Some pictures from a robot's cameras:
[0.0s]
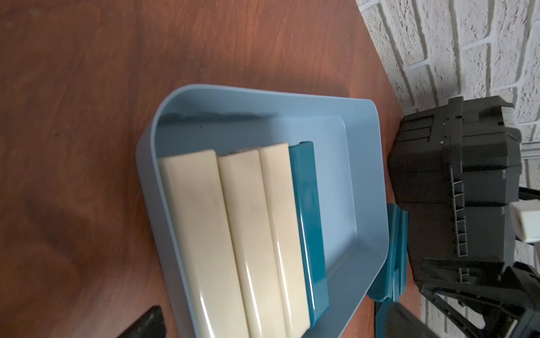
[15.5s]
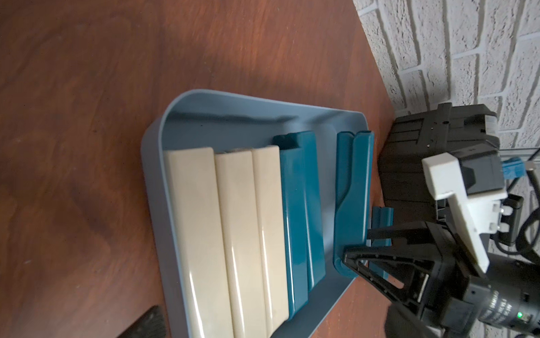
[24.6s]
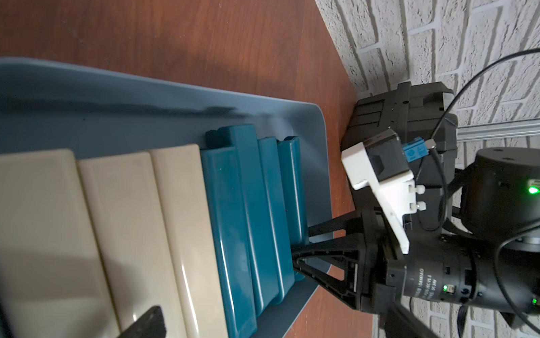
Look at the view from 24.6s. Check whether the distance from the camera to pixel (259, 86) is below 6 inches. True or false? False.
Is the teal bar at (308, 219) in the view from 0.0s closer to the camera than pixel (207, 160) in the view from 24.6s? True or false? False.
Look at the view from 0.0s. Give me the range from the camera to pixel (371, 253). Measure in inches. 11.3
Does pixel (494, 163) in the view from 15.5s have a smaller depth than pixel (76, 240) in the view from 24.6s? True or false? False.
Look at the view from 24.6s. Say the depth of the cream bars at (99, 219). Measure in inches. 3.6
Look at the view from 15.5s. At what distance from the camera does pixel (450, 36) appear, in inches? 16.4
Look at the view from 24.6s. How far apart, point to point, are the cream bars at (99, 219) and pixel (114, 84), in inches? 2.1
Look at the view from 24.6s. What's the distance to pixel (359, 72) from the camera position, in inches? 21.7
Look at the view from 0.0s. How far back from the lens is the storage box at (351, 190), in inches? 12.0
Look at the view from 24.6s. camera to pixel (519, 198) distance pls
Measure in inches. 6.2
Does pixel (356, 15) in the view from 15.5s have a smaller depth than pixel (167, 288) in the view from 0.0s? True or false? False.
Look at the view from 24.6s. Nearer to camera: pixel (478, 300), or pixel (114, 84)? pixel (114, 84)
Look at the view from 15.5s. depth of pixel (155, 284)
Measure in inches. 5.4
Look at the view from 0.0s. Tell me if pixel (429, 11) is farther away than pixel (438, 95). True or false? False.
